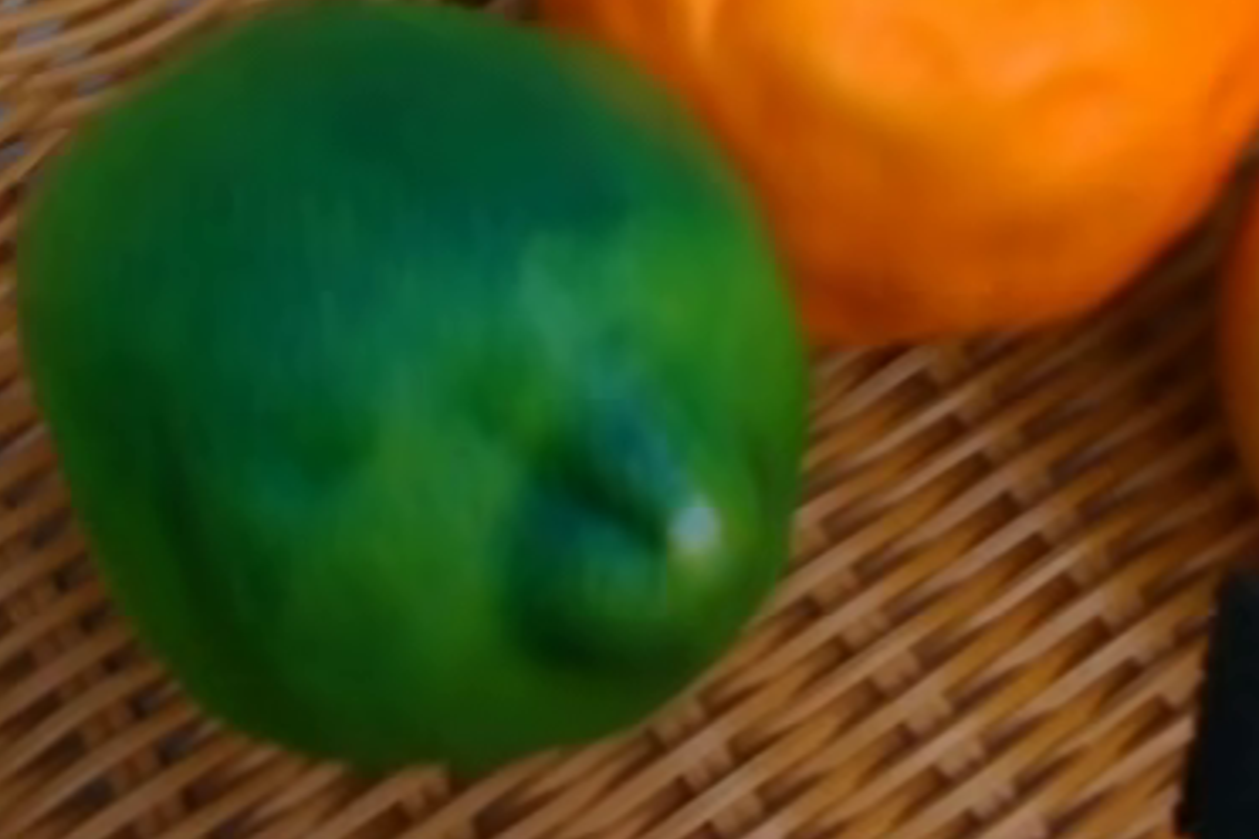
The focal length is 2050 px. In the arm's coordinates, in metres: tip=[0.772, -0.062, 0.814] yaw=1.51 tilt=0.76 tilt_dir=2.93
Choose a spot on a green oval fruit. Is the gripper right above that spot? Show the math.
Green oval fruit: pixel (421, 383)
Going straight down, the gripper lands at: (484, 669)
Error right in the picture ≈ -0.005 m
Error up in the picture ≈ 0.018 m
Picture right, in the arm's axes = (cos(yaw), sin(yaw)) = (cos(1.51), sin(1.51)) = (0.061, 0.998)
Picture up, in the arm's axes = (-sin(yaw), cos(yaw)) = (-0.998, 0.061)
Move = error right * picture right + error up * picture up = -0.005 * (0.061, 0.998) + 0.018 * (-0.998, 0.061) = (-0.018, -0.004) m
New position = tip + move = (0.772, -0.062) + (-0.018, -0.004) = (0.754, -0.066) m
Length of the move = sqrt((-0.018)^2 + (-0.004)^2) = 0.018 m
Lined up (within 0.02 m)? 0.018 < 0.02, so yes
